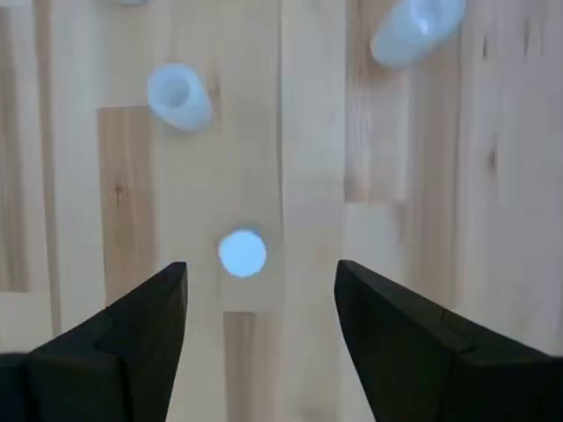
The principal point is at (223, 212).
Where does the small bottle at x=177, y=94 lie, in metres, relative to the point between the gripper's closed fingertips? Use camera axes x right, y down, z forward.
[-0.038, -0.086, 0.107]
